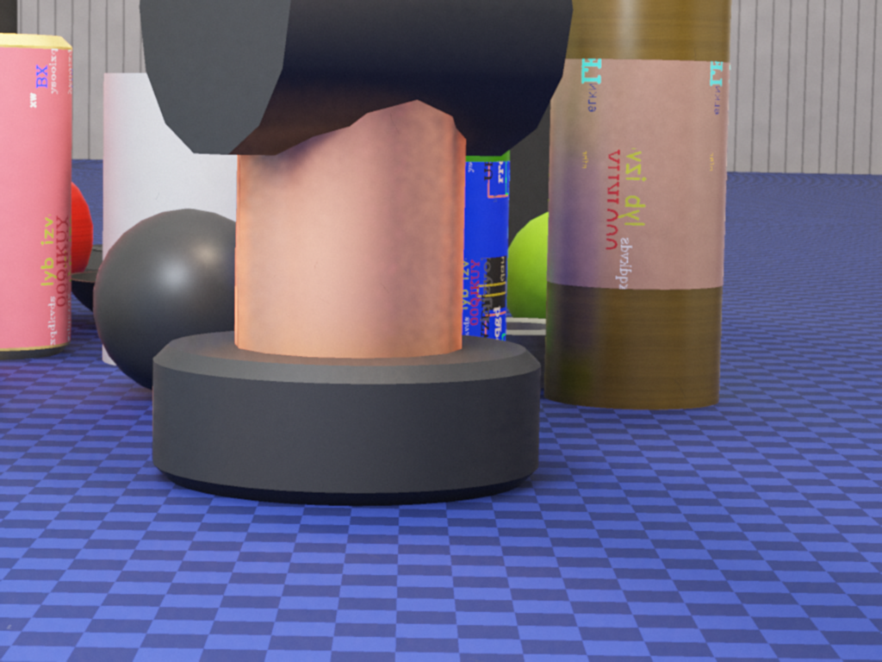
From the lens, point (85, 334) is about 987 mm away.
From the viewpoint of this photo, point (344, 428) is 577 mm away.
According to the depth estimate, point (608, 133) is 773 mm from the camera.
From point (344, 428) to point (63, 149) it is 354 mm.
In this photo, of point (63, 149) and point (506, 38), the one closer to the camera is point (506, 38).
